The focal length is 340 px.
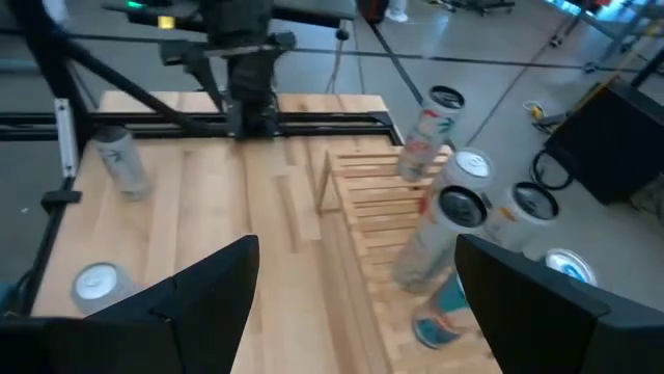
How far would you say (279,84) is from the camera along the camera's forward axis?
2.465 meters

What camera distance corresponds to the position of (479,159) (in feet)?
1.517

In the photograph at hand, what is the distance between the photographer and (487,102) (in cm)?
283.2

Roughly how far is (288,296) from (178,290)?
1.790ft

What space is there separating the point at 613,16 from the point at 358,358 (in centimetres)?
502.8

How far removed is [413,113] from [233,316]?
2598 millimetres

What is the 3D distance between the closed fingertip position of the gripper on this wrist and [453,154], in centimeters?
39.8

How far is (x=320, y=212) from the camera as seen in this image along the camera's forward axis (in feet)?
2.349

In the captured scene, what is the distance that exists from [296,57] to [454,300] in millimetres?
2738

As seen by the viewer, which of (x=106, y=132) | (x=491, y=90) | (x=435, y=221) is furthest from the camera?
(x=491, y=90)

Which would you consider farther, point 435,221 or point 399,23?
point 399,23

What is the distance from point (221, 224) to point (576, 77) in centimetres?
413.6

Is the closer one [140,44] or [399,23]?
[140,44]

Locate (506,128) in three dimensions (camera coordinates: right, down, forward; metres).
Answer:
(1.399, -0.479, 2.618)

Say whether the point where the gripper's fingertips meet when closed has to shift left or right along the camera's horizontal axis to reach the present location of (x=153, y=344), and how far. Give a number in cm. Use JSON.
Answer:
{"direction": "left", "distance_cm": 3.8}

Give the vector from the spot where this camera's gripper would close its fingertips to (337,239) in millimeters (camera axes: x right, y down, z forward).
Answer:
(7, 83, 572)

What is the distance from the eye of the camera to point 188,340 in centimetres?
6.3

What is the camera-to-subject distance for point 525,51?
3683mm

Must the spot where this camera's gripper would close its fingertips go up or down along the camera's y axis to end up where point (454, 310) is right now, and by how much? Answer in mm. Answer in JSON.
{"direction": "down", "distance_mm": 105}

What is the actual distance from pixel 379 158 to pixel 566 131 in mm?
2288

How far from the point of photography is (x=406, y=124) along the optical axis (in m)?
2.417

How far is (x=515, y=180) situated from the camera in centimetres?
221.7

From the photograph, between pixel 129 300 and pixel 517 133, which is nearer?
pixel 129 300

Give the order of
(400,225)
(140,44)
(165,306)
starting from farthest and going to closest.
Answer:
1. (140,44)
2. (400,225)
3. (165,306)

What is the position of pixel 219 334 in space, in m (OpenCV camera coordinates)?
(-0.025, 0.033, 0.076)

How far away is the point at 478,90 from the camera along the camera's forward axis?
2.929m

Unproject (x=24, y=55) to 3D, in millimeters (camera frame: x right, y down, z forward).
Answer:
(-1970, -864, 2146)
